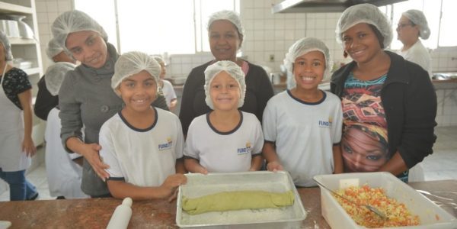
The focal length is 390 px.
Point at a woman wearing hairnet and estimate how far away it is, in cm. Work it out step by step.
Position in the image: (87, 93)
Edge pixels: (81, 12), (94, 195)
Span in pixels = sqrt((94 - 81)^2 + (195 - 12)^2) = 183 px
Actual span ≈ 80.3 cm
Distance from the camera = focal length * actual span / span in pixels = 390 * 80.3 / 183 = 171.1 cm
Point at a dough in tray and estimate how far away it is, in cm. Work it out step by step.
Position in the image: (237, 201)
Edge pixels: (182, 204), (293, 198)
Span in pixels = sqrt((293 - 182)^2 + (204 - 198)^2) = 111 px
Actual span ≈ 38.2 cm
Distance from the camera = focal length * actual span / span in pixels = 390 * 38.2 / 111 = 134.2 cm
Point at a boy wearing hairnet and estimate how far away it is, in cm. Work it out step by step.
Position in the image: (304, 118)
Edge pixels: (301, 185), (308, 37)
Span in pixels = sqrt((308 - 301)^2 + (185 - 37)^2) = 148 px
Actual span ≈ 66.0 cm
Distance from the camera = focal length * actual span / span in pixels = 390 * 66.0 / 148 = 173.9 cm
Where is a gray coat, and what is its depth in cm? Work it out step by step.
Position in the image: (91, 110)
Edge pixels: (84, 192), (107, 43)
Span in pixels = sqrt((107 - 84)^2 + (192 - 43)^2) = 151 px
Actual span ≈ 66.1 cm
Distance from the camera = focal length * actual span / span in pixels = 390 * 66.1 / 151 = 170.7 cm
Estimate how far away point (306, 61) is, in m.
1.770
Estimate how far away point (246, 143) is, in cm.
169.7
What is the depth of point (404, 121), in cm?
165.6
